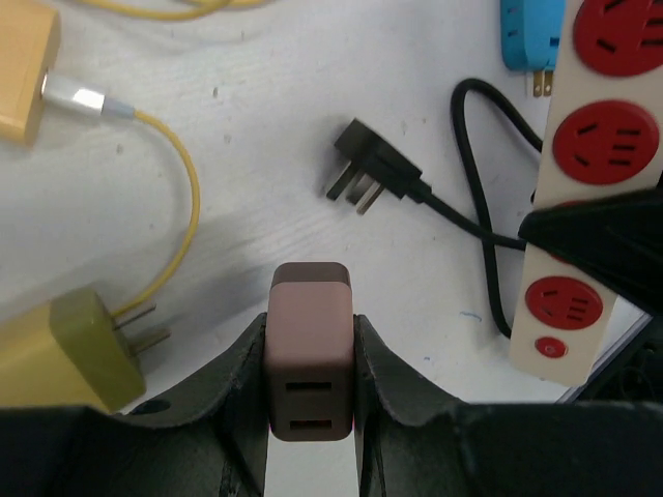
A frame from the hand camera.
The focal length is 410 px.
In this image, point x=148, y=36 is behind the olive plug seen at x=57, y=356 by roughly 2.6 cm.
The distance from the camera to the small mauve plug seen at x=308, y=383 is 11.3 cm.
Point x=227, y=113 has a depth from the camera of 16.8 cm.
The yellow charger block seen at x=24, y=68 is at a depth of 11.1 cm.
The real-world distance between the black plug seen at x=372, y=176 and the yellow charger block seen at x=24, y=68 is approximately 12.2 cm.
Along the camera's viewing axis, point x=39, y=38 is 11.3 cm out.
